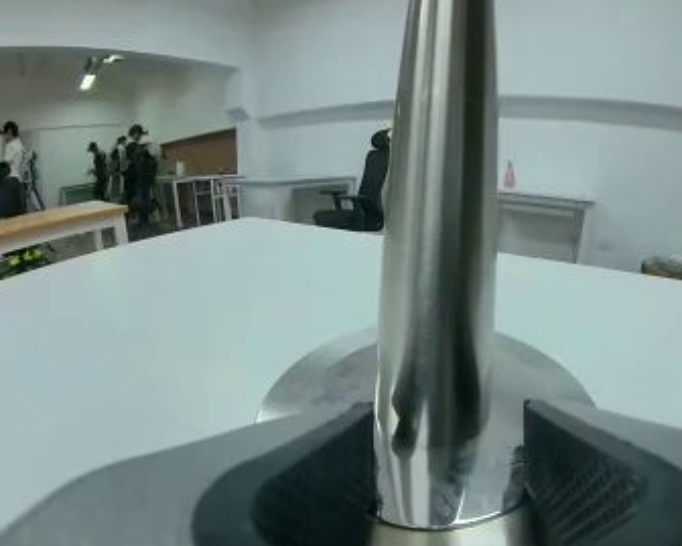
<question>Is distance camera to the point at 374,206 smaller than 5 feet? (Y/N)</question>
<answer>N</answer>
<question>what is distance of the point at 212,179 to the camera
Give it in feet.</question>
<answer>12.5 feet</answer>
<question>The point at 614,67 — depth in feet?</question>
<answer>4.1 feet</answer>
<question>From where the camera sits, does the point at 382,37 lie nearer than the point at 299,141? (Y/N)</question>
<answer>Y</answer>
